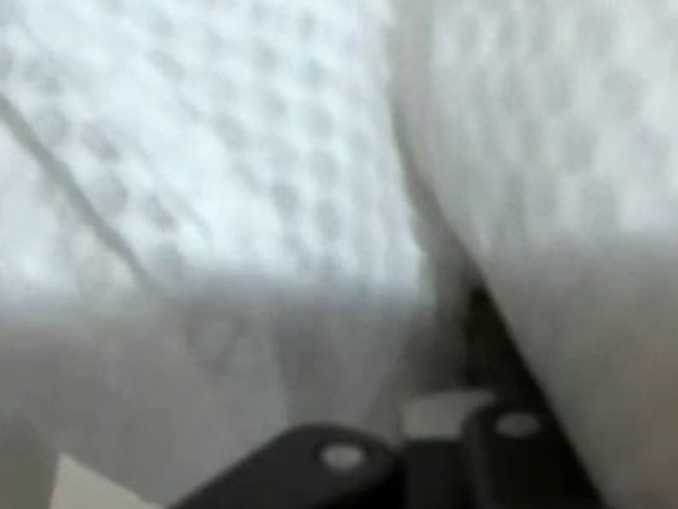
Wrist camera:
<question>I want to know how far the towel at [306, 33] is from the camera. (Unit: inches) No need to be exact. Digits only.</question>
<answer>6</answer>
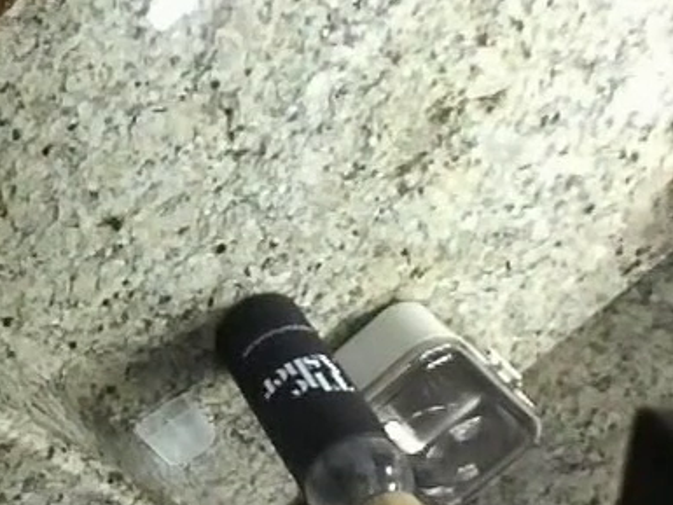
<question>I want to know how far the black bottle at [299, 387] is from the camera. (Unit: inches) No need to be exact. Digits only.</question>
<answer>36</answer>
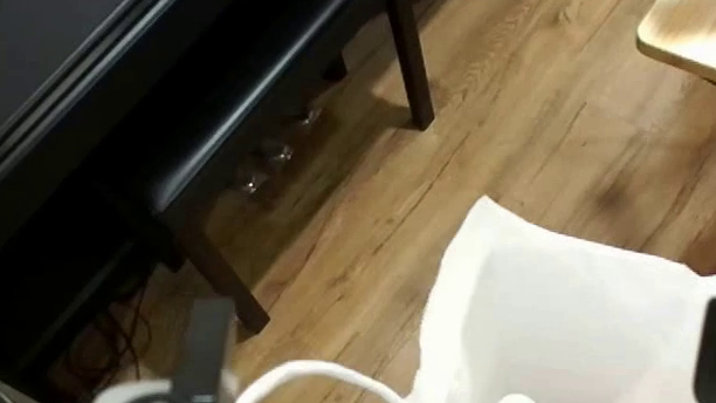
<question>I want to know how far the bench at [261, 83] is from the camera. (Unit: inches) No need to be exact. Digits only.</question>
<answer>49</answer>
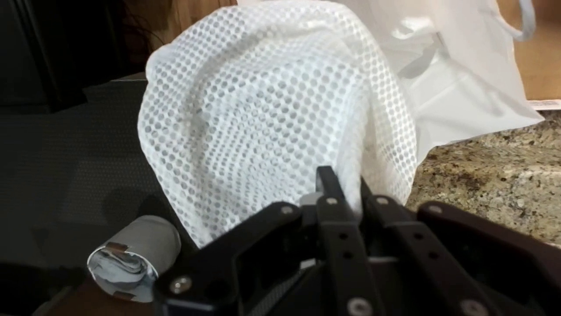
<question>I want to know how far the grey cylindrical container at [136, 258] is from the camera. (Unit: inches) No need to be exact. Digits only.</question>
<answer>63</answer>
